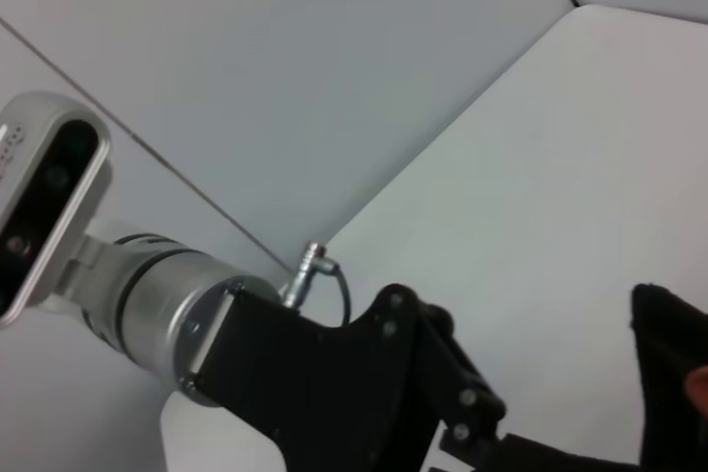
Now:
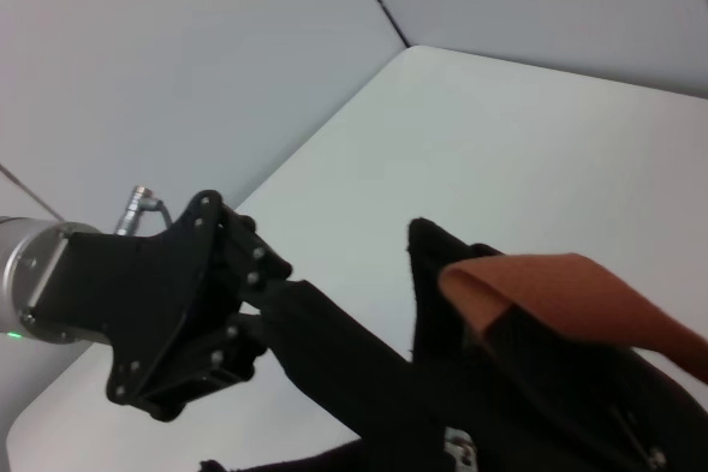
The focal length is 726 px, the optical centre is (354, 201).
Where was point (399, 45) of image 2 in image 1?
[567, 3]
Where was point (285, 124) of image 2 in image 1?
[434, 98]
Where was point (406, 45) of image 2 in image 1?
[575, 3]
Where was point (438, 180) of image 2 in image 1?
[620, 171]
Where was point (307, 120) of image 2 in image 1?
[458, 93]
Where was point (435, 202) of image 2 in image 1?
[617, 198]
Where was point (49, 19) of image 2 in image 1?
out of view
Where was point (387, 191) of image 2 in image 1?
[556, 181]
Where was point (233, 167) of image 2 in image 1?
[379, 147]
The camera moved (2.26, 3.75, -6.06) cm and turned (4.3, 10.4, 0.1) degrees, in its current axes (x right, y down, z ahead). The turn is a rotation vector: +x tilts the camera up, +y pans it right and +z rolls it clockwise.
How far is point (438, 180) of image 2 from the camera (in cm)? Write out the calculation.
Match in image 1: (620, 171)
Lens distortion: small
Without the rotation = (620, 171) rotated by (-4.3, -10.4, -0.1) degrees = (478, 225)
Parallax in y = 225 - 180 = 45 px
Pixels from centre = 225 - 201 = 24 px
Depth = (focal length * move down - pixels from centre * move ahead) / parallax = (726 * 3.75 - 24 * (-6.06)) / 45 = (2722.5 - (-145.44)) / 45 = 2867.94 / 45 = 63.7 cm
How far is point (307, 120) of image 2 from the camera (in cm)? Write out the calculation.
Match in image 1: (458, 93)
Lens distortion: small
Without the rotation = (458, 93) rotated by (-4.3, -10.4, -0.1) degrees = (325, 149)
Parallax in y = 149 - 120 = 29 px
Pixels from centre = 149 - 201 = -52 px
Depth = (focal length * move down - pixels from centre * move ahead) / parallax = (726 * 3.75 - (-52) * (-6.06)) / 29 = (2722.5 - 315.12) / 29 = 2407.38 / 29 = 83.0 cm
